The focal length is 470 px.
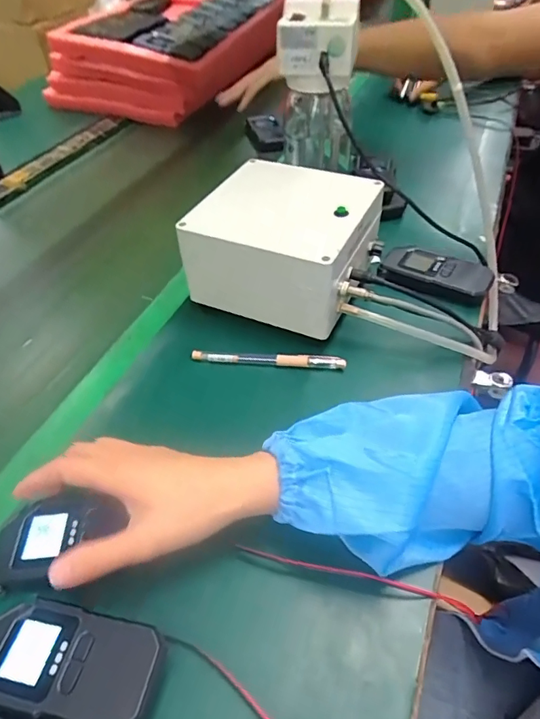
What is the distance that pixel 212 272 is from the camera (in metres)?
0.454

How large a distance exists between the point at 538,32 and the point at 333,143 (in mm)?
344

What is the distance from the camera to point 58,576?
0.948 ft

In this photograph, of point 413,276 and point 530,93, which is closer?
point 413,276

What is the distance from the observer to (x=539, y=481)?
307 millimetres

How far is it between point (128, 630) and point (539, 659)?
10.84 inches

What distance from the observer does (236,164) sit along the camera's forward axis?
2.808 feet

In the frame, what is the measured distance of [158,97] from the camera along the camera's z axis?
0.857m

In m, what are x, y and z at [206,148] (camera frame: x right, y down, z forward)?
(-0.116, -0.384, 0.857)

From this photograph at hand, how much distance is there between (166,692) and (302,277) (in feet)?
1.041

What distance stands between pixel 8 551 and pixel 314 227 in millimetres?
364

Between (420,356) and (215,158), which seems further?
(215,158)

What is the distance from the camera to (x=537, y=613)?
0.414 metres

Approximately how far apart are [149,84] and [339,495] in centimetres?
84.4

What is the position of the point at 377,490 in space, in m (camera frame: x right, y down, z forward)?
(0.065, 0.080, 0.287)

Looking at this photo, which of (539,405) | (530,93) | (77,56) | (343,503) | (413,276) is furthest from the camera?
(530,93)

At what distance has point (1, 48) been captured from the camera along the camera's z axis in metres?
1.099

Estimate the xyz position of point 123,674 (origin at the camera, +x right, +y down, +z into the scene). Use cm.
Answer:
(-8.3, 18.0, 26.9)

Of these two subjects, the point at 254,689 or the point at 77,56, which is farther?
the point at 77,56

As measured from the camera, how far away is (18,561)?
0.320 m

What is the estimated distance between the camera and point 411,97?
877 mm

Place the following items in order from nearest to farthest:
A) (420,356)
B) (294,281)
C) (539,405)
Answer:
(539,405) < (294,281) < (420,356)

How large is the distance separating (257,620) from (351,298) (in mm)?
284
